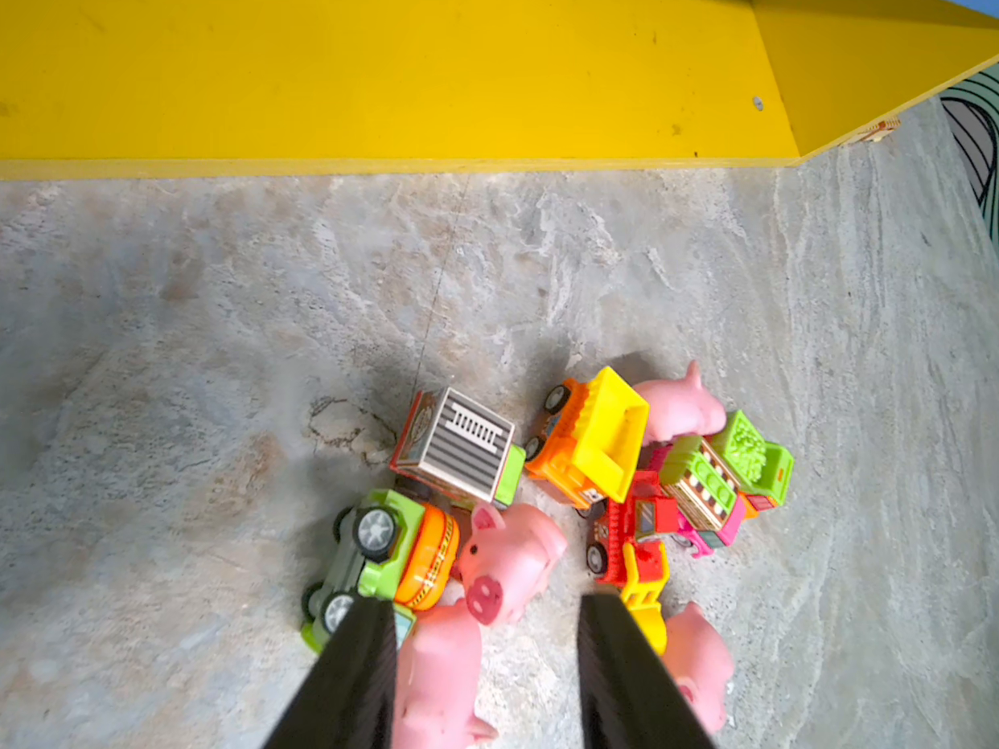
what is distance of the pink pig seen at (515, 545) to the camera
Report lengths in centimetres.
18.0 centimetres
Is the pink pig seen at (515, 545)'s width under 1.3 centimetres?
nope
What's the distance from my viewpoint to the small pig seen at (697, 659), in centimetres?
21.2 centimetres
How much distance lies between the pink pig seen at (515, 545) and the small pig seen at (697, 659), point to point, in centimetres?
9.7 centimetres
